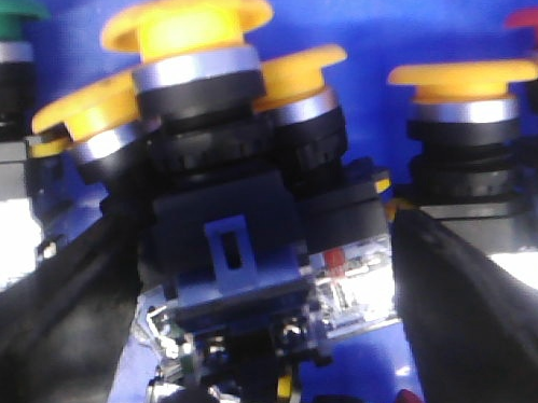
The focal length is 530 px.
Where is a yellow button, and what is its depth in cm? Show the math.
Pixel: (292, 75)
Edge pixels: (292, 54), (305, 98)
Span in pixels = sqrt((305 - 292)^2 + (98 - 54)^2) = 46 px
True span: about 1.2 cm
Depth = focal length * true span / span in pixels = 530 * 1.2 / 46 = 13.8 cm
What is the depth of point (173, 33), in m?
0.109
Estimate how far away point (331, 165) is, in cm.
14.2
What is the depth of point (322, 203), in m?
0.139
